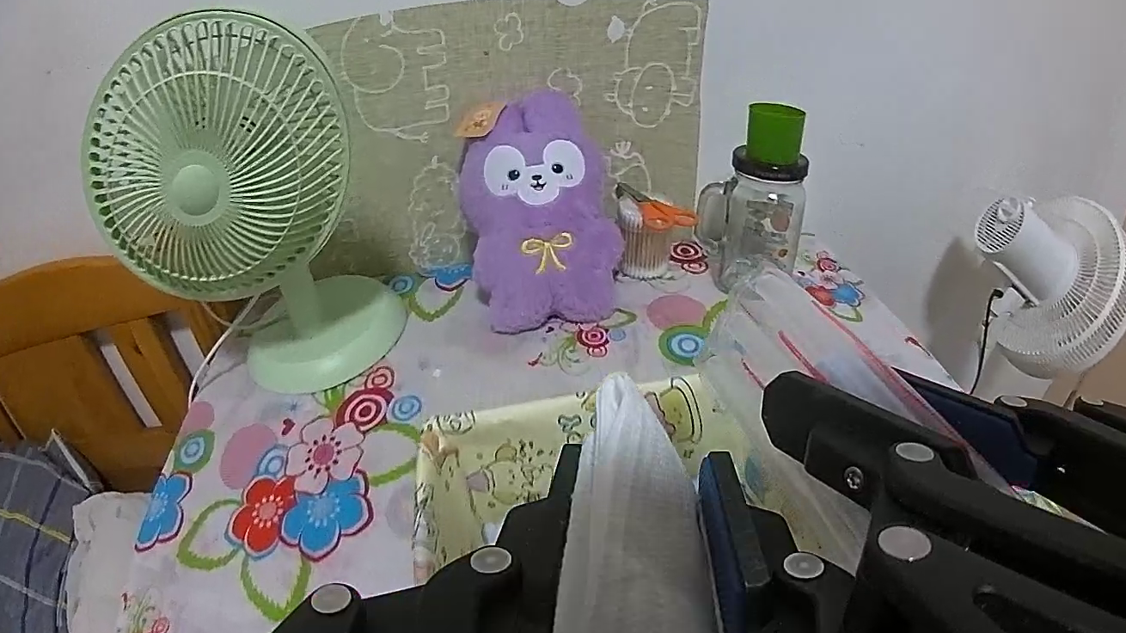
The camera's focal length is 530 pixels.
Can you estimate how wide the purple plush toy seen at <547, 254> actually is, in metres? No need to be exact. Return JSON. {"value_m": 0.12}
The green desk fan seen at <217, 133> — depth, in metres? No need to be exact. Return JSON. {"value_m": 0.23}
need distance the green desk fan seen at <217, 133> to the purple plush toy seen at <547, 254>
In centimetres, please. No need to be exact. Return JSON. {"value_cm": 29}
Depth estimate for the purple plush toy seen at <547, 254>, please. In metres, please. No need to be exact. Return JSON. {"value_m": 0.45}
